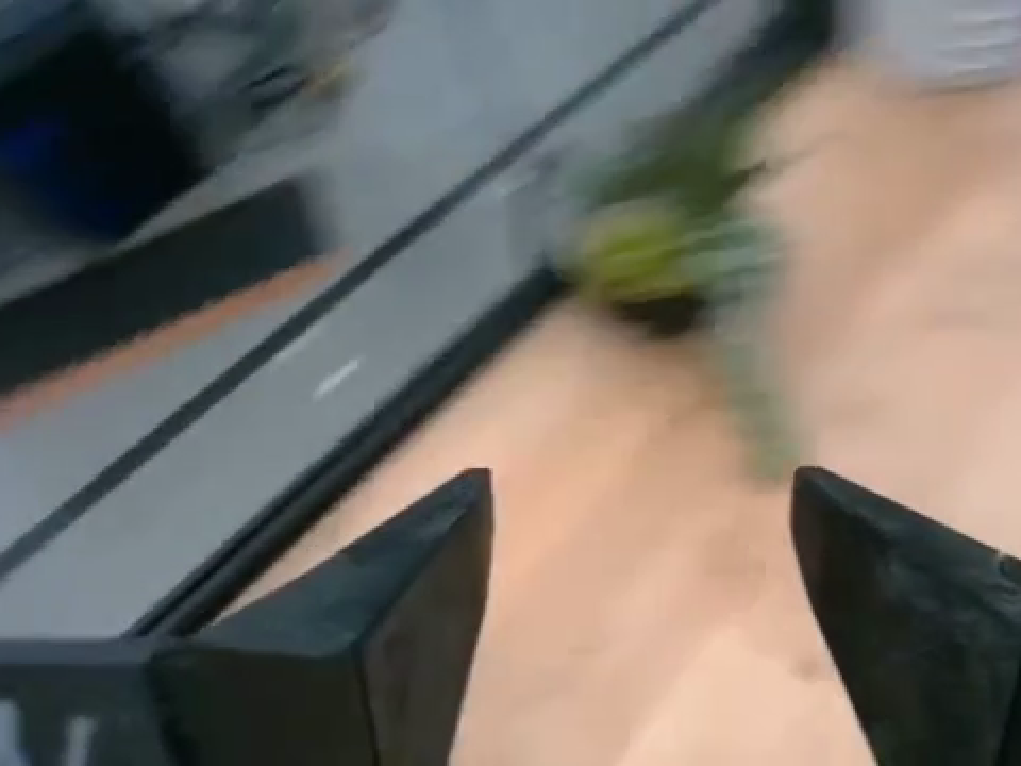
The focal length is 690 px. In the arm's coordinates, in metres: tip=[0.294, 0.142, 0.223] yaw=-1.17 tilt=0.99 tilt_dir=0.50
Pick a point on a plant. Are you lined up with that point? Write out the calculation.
Plant: pixel (647, 245)
Spot straight below the gripper: (695, 750)
Gap right in the picture ≈ 0.000 m
Gap up in the picture ≈ 0.221 m
Picture right, in the arm's axes = (cos(yaw), sin(yaw)) = (cos(-1.17), sin(-1.17)) = (0.390, -0.921)
Picture up, in the arm's axes = (-sin(yaw), cos(yaw)) = (0.921, 0.390)
Move = gap right × picture right + gap up × picture up = 0.000 × (0.390, -0.921) + 0.221 × (0.921, 0.390) = (0.204, 0.086) m
New position = tip + move = (0.294, 0.142) + (0.204, 0.086) = (0.498, 0.228) m
Length of the move = √(0.204² + 0.086²) = 0.221 m
Lined up (within 0.02 m)? 0.221 ≥ 0.02, so no
